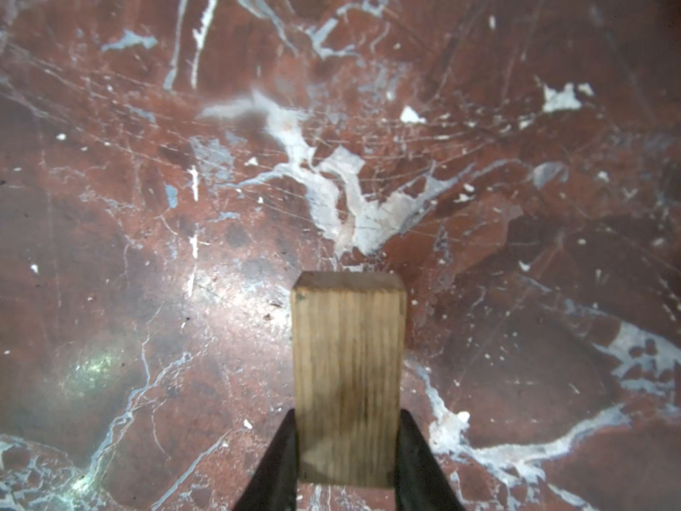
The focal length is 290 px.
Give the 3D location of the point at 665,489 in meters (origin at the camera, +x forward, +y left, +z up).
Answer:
(0.121, -0.141, -0.095)

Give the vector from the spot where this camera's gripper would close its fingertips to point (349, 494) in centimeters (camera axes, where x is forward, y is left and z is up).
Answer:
(4.6, -0.2, -5.9)

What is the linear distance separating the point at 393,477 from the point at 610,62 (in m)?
0.14

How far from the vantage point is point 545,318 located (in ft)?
0.37

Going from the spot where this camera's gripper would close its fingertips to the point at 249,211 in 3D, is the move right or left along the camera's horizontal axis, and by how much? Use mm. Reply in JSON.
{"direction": "left", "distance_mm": 39}

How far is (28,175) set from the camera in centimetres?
12.5

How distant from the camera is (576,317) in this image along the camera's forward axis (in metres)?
0.11

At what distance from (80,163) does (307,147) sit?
9.6cm

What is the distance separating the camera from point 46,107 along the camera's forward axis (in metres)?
0.12

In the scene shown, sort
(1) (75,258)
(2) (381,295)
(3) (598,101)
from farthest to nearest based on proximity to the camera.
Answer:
1. (1) (75,258)
2. (3) (598,101)
3. (2) (381,295)

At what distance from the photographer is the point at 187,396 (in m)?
0.14

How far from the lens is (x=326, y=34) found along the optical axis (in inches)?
3.96

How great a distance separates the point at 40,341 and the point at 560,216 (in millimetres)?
237

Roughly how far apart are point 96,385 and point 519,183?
0.685 feet

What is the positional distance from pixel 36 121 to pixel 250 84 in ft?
0.30

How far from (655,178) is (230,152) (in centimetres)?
15.4

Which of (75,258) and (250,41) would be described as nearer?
(250,41)

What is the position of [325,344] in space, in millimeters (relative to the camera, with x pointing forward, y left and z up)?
(76, 4, -22)

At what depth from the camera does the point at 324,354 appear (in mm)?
76

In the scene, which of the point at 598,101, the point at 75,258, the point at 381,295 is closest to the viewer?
the point at 381,295

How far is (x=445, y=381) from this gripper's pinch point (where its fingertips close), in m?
0.05

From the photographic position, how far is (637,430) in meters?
0.12

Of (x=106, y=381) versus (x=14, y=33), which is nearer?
(x=14, y=33)

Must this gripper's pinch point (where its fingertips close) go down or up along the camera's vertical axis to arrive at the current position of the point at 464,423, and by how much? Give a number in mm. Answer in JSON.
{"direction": "down", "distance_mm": 18}

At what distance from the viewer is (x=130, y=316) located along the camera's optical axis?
0.438 feet

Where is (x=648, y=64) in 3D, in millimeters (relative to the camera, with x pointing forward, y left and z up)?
(91, -100, 58)

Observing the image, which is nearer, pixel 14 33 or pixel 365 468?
pixel 365 468
